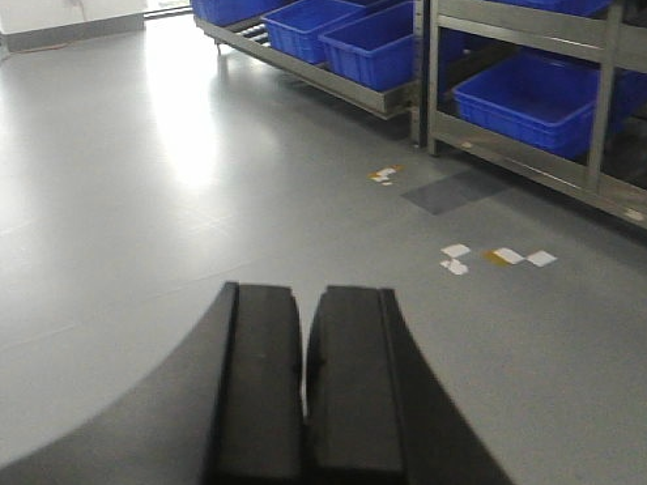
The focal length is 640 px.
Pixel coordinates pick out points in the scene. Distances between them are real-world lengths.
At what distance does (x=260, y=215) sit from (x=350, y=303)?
6.217 feet

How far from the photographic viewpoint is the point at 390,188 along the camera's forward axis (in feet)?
6.965

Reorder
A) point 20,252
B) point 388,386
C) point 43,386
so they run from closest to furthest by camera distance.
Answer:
point 388,386
point 43,386
point 20,252

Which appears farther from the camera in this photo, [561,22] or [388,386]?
[561,22]

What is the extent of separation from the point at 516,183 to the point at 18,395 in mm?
1527

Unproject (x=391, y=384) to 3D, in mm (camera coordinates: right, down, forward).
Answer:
(9, 20, 92)

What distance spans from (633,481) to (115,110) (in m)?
2.433

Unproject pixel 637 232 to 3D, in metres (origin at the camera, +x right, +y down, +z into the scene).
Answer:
(0.846, -0.032, 1.813)

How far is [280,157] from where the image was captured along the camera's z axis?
2.364m

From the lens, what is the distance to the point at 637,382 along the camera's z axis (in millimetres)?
1386

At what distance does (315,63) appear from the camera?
99.25 inches

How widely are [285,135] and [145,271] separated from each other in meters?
0.981

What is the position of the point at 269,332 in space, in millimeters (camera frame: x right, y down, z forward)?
(-9, 15, 107)

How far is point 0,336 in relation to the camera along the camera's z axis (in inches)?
59.60

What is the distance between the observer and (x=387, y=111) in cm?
225.8

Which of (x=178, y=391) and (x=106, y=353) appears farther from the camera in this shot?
(x=106, y=353)

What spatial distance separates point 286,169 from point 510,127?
775 millimetres

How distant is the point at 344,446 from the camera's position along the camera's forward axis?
0.264 feet

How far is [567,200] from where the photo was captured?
1969mm

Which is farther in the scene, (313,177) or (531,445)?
(313,177)

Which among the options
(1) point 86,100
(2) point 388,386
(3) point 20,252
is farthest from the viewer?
(1) point 86,100

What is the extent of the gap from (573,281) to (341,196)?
2.451 ft

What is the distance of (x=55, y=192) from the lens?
212.4 cm
